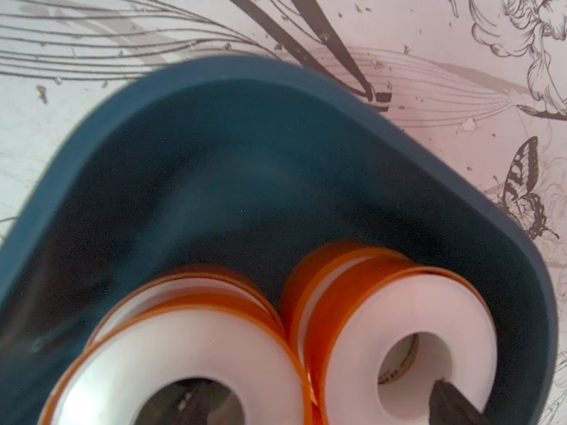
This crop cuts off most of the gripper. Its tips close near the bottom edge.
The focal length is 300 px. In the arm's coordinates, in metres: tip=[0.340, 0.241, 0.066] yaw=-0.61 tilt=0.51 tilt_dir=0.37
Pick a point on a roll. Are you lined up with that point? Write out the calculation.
Roll: pixel (401, 331)
Going straight down, the gripper lands at: (319, 398)
Gap right in the picture ≈ 0.028 m
Gap up in the picture ≈ 0.019 m
Picture right, in the arm's axes = (cos(yaw), sin(yaw)) = (cos(-0.61), sin(-0.61)) = (0.820, -0.573)
Picture up, in the arm's axes = (-sin(yaw), cos(yaw)) = (0.573, 0.820)
Move = gap right × picture right + gap up × picture up = 0.028 × (0.820, -0.573) + 0.019 × (0.573, 0.820) = (0.034, 0.000) m
Target = tip + move = (0.340, 0.241) + (0.034, 0.000) = (0.374, 0.241) m
Length of the move = √(0.034² + 0.000²) = 0.034 m
Lined up (within 0.02 m)? 0.034 ≥ 0.02, so no
